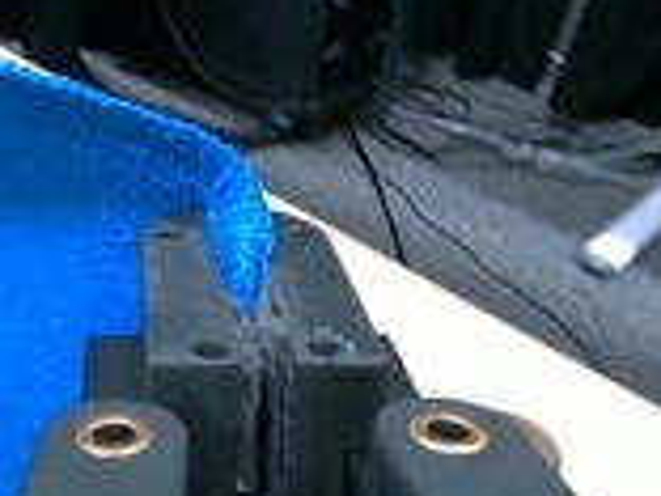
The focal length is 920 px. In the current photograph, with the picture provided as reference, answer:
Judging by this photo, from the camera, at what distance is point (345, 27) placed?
76.87 inches

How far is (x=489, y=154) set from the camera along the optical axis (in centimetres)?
211.3

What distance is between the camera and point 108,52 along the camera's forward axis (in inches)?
75.88

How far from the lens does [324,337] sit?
0.269 ft

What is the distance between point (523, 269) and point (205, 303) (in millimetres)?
1740

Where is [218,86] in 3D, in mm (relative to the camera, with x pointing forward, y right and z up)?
(1910, -238, 337)

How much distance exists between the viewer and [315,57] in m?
1.839

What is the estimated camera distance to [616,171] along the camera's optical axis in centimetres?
215.7

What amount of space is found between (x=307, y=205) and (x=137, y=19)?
0.536 meters

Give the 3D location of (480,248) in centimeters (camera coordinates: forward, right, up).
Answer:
(181.2, 27.0, 0.2)

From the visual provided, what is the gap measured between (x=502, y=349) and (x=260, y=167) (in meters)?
1.372

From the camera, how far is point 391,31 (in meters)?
1.980

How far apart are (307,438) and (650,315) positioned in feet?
5.792

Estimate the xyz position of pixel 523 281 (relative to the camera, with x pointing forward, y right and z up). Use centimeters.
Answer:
(175.7, 33.4, -5.9)

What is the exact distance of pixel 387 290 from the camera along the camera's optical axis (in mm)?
551

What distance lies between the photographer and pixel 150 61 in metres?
1.935
